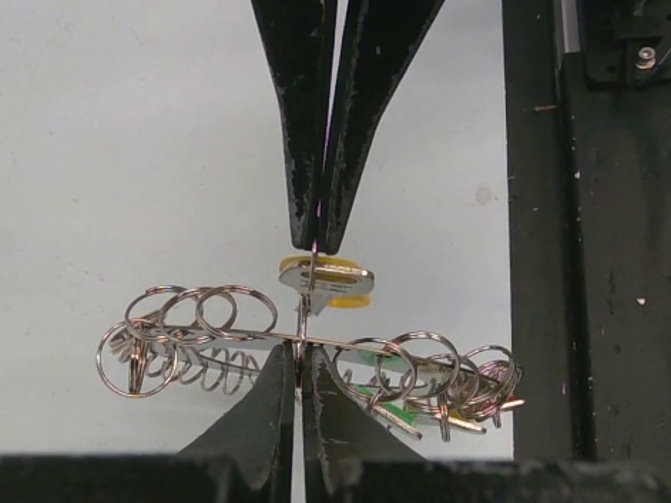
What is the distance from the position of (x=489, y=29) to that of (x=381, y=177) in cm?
14.7

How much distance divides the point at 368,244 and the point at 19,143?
31.9 cm

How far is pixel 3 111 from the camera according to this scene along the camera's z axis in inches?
19.16

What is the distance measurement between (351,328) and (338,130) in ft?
0.828

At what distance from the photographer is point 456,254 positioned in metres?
0.370

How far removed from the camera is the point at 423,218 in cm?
38.3

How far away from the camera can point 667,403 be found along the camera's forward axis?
31.1 cm

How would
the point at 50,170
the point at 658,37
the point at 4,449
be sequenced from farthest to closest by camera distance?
1. the point at 50,170
2. the point at 658,37
3. the point at 4,449

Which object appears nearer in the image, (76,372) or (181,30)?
(76,372)

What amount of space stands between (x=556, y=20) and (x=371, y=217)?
207 mm

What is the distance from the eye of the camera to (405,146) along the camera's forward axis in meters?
0.407

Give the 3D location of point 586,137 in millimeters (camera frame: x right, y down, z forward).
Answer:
(166, -75, 384)

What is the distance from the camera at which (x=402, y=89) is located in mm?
427

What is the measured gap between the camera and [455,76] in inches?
16.72

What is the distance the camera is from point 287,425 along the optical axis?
9.3 centimetres

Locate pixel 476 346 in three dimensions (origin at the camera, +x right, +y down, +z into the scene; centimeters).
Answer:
(8.7, 5.9, 34.6)

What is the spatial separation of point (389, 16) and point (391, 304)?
0.895ft

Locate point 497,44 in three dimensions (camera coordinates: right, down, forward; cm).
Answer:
(12.0, -15.3, 43.1)

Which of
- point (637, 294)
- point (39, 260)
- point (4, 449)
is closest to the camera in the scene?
point (637, 294)

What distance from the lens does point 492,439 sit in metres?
0.323

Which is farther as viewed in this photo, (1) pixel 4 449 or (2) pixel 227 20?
(2) pixel 227 20

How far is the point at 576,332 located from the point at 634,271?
0.050 metres

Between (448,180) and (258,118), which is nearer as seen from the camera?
(448,180)
